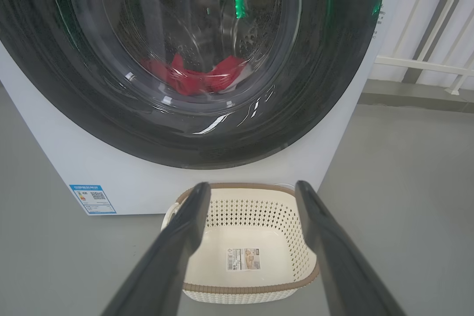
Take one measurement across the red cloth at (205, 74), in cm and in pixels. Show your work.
True span ≈ 15.8 cm
Opposite edges: (152, 73), (237, 76)
Apparent span = √((237 − 152)² + (76 − 73)²) = 85 px
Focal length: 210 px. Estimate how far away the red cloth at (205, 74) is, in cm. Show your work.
Distance = focal length × true span / apparent span = 210 × 15.8 / 85 = 39.0 cm
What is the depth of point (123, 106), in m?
0.327
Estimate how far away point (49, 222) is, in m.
0.509
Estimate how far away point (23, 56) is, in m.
0.252
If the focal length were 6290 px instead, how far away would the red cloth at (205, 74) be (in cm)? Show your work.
Distance = focal length × true span / apparent span = 6290 × 15.8 / 85 = 1169.2 cm
